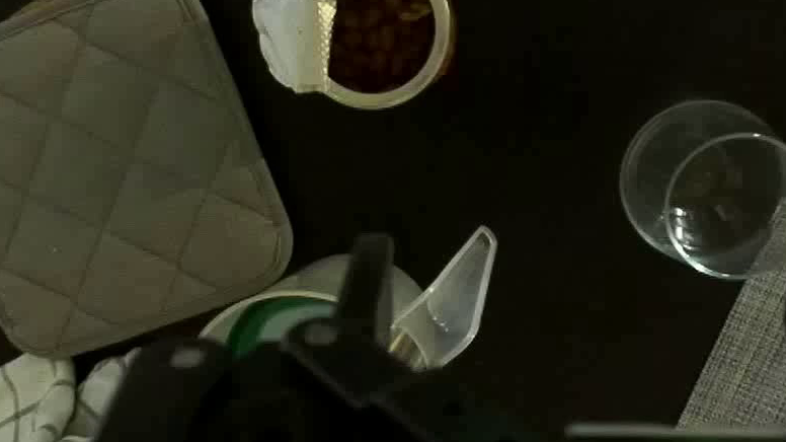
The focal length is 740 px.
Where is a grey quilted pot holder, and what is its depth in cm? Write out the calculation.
Position in the image: (80, 123)
Edges: (30, 5), (163, 324)
Size in the image = √((163 − 30)² + (324 − 5)²) = 346 px
Actual size ≈ 21.3 cm
Distance from the camera = focal length × actual size ÷ size in the image = 740 × 21.3 ÷ 346 = 45.6 cm
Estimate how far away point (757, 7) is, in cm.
43.2
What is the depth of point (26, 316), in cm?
49.1
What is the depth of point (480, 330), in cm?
48.0
